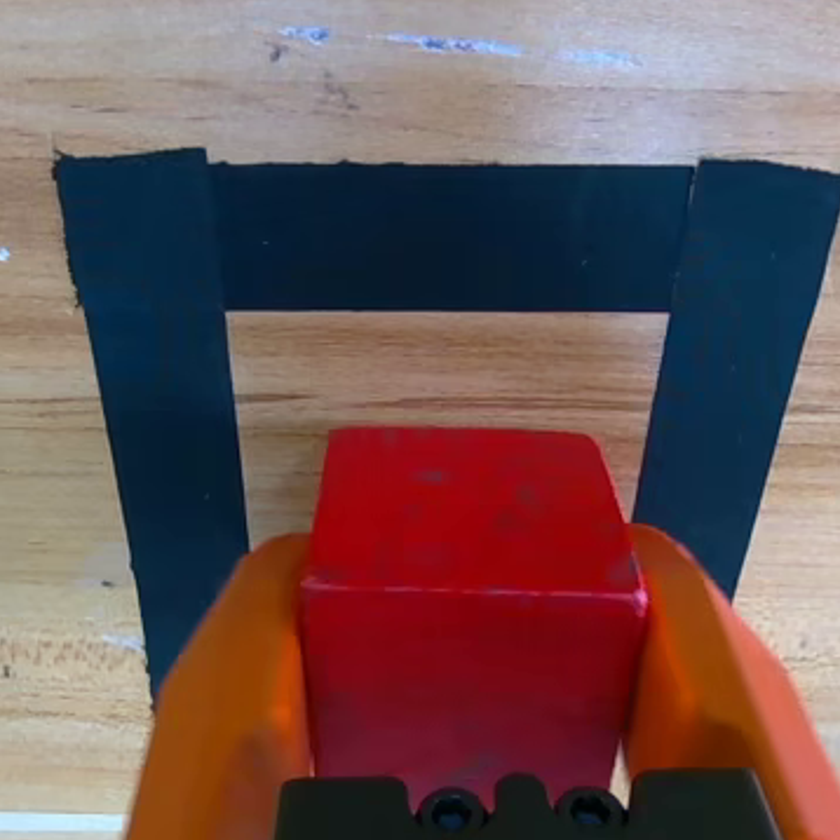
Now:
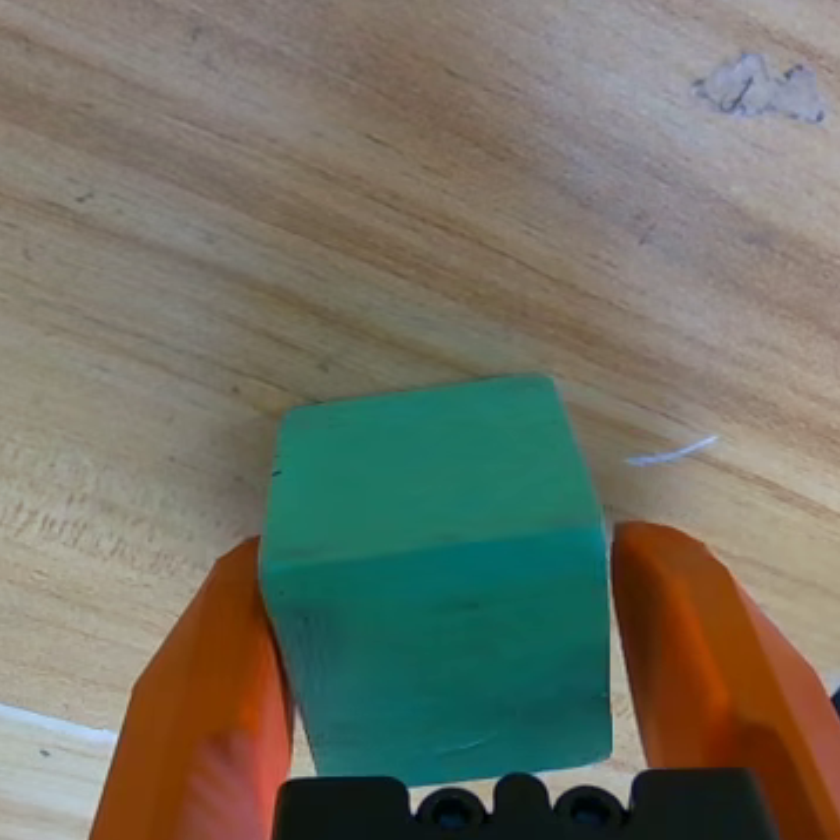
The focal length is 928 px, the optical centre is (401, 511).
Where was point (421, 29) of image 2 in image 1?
out of view
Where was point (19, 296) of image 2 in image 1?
out of view
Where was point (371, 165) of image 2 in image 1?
out of view
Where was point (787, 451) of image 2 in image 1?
out of view
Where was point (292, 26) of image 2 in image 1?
out of view
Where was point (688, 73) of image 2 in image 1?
out of view
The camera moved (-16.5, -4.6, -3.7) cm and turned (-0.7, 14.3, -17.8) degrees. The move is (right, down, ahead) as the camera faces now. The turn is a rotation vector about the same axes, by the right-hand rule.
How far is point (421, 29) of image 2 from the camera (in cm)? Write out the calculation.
Match in image 1: out of view, so can't triangulate
Depth ≈ 11.1 cm
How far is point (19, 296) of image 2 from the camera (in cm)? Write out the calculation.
Match in image 1: out of view, so can't triangulate
Depth ≈ 12.8 cm
